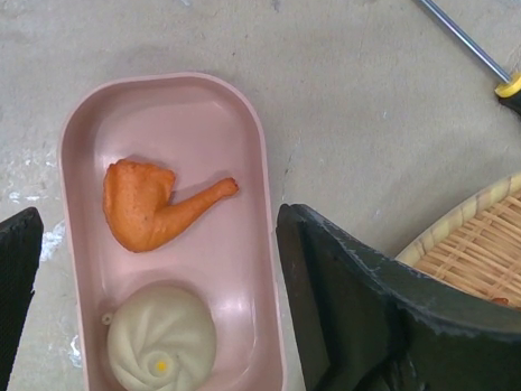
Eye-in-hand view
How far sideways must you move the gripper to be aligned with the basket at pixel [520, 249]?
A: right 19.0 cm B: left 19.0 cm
A
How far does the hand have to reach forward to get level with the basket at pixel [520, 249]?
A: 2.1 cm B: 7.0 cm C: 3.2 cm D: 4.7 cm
D
